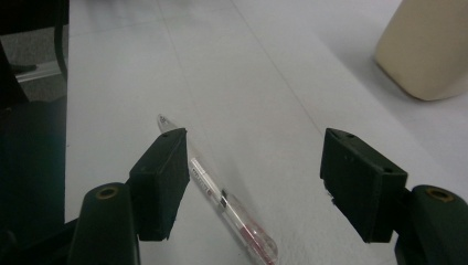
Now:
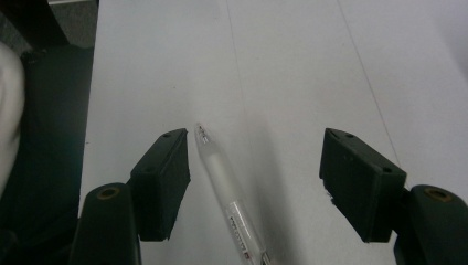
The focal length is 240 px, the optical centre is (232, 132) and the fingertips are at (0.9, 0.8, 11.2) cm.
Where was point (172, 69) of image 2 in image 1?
[135, 86]
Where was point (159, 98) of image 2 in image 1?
[127, 107]
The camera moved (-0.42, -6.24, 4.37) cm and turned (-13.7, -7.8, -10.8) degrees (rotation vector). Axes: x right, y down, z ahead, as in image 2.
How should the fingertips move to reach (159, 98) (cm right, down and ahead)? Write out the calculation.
In image 1: (127, 107)
Lens distortion: small
With the camera's turn undone = (127, 107) rotated by (13.7, 7.8, 10.8) degrees = (171, 32)
Parallax in y = 32 - 98 = -66 px
Pixels from centre = 32 - 132 = -100 px
Depth = (focal length * move down - pixels from centre * move ahead) / parallax = (240 * (-6.24) - (-100) * 4.37) / (-66) = (-1497.6 - (-437)) / (-66) = -1060.6 / (-66) = 16.1 cm
Right of the camera = (x - centre x) * depth / focal length = (159 - 232) * 16.1 / 240 = -4.9 cm
Down from the camera = (y - centre y) * depth / focal length = (98 - 132) * 16.1 / 240 = -2.3 cm
Offset = (right, down, depth) - fingertips = (-4.9, -2.3, 16.1) - (0.9, 0.8, 11.2) = (-5.8, -3.1, 4.9) cm
If I closed now, would that point be between the fingertips? no
